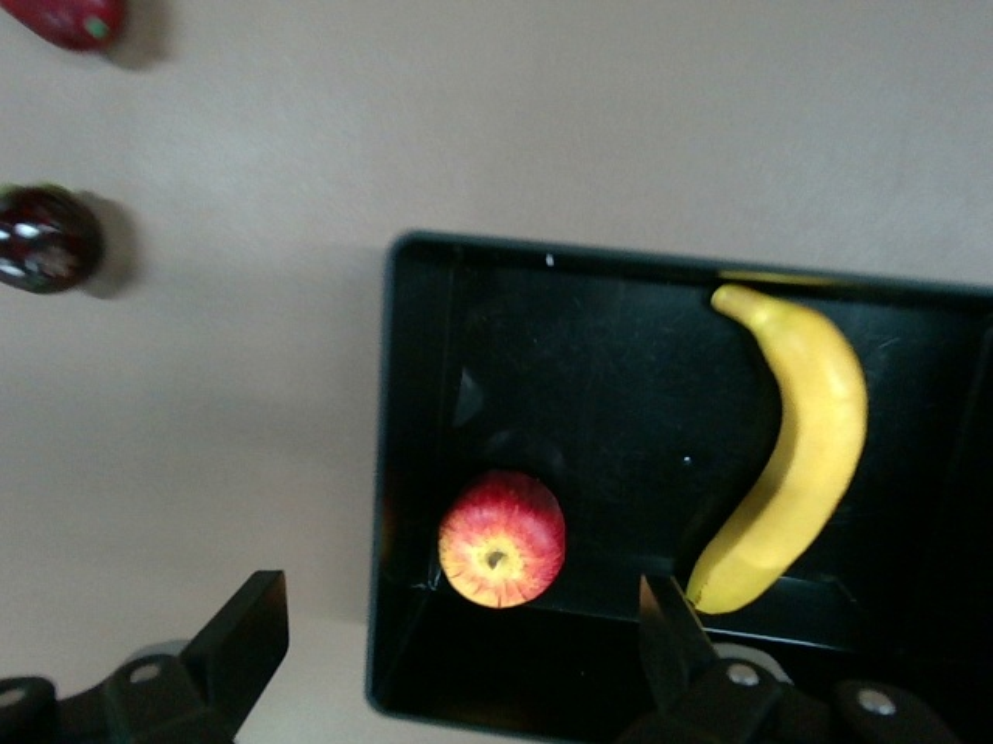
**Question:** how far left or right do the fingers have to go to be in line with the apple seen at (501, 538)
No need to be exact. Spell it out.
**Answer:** right ten millimetres

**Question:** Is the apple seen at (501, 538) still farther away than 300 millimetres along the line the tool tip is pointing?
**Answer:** nope

